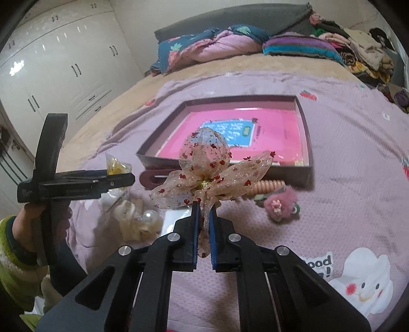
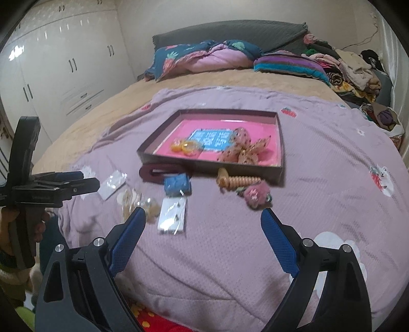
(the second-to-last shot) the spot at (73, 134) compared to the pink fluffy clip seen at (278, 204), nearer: pink fluffy clip seen at (278, 204)
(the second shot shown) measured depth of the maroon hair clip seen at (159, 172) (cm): 30.5
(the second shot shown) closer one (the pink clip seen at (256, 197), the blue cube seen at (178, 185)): pink clip
